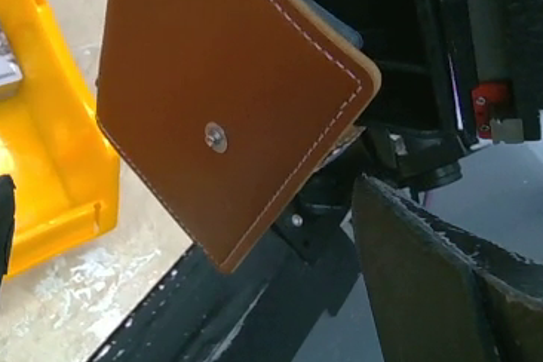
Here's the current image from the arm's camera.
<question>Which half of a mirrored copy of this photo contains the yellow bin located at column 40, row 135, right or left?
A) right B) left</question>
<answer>A</answer>
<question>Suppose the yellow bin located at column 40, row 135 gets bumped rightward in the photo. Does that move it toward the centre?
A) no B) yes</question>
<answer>B</answer>
